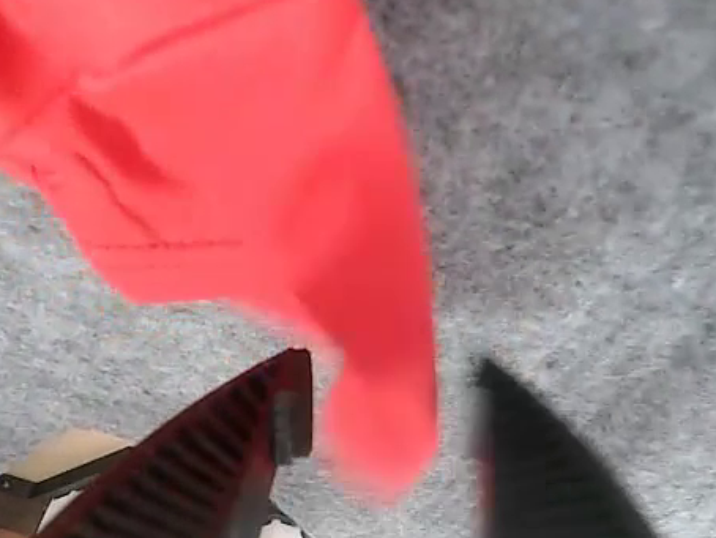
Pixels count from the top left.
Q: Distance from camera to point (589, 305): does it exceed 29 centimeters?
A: No
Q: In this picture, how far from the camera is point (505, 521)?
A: 8.9 centimeters
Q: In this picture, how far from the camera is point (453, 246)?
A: 15.8 centimeters
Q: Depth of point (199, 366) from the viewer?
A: 20.3 centimeters
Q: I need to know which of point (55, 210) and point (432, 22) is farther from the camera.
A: Point (55, 210)
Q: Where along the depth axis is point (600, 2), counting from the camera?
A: 11.7 centimeters
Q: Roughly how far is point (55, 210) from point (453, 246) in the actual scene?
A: 9.0 centimeters
